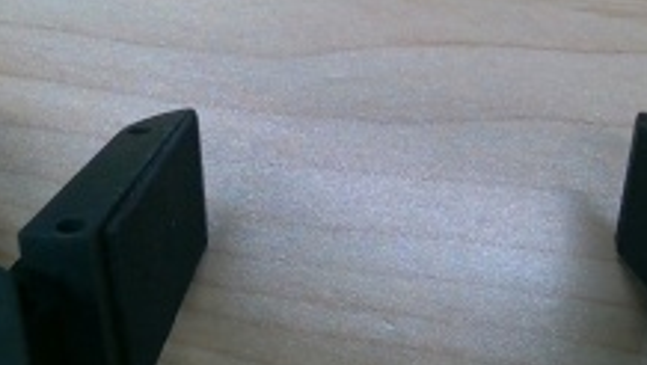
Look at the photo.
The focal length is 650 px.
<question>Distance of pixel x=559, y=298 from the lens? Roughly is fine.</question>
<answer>10 cm</answer>
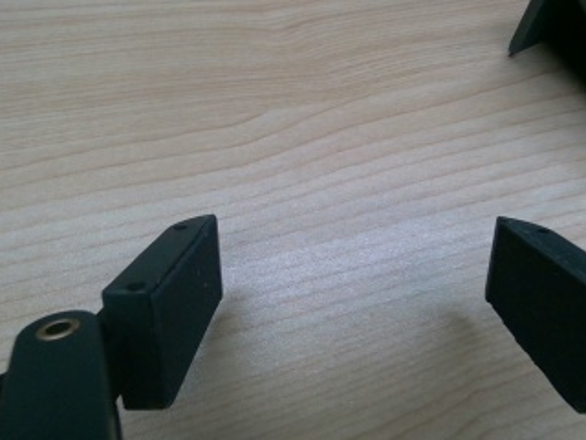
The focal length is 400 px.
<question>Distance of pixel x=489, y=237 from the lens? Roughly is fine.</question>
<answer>12 cm</answer>
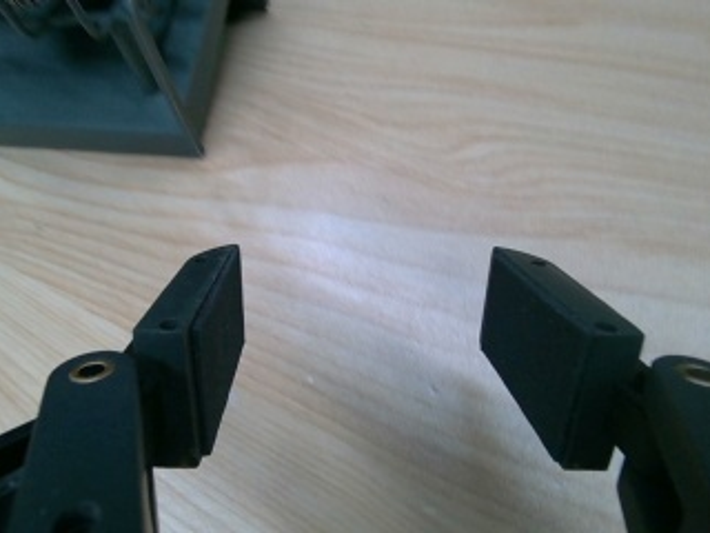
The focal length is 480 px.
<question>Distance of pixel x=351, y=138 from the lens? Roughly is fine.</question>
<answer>18 cm</answer>
